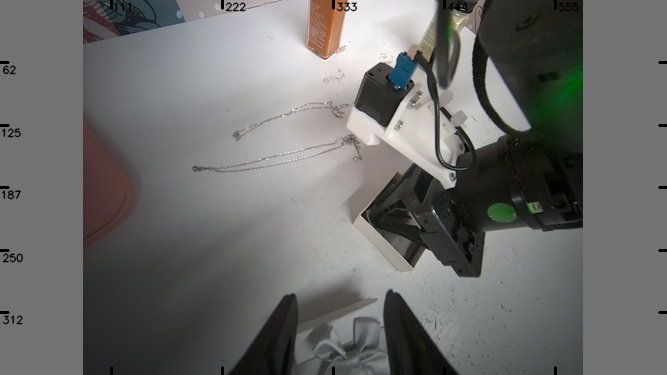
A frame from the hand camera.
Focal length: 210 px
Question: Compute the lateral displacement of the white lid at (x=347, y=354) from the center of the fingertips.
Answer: 0.5 cm to the right, roughly.

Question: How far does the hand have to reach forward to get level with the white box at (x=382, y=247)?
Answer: Close to 11.1 cm.

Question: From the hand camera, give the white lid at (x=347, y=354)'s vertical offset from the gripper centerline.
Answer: Looks like 8.4 cm down.

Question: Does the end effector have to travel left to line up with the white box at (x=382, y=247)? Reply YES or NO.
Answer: NO

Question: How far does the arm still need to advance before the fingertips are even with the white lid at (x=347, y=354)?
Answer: 2.1 cm along the approach axis.

